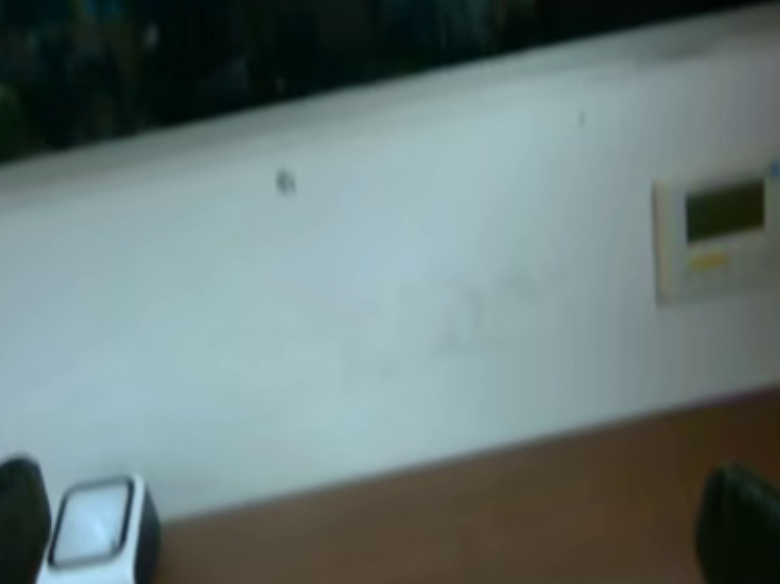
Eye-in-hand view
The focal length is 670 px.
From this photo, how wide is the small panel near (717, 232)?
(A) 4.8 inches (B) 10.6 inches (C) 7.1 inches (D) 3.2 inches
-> A
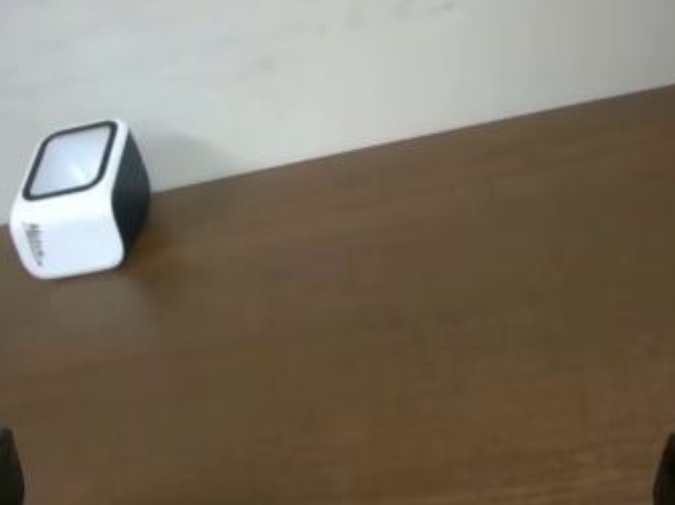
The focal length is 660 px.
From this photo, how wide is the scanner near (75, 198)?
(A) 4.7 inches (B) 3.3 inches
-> A
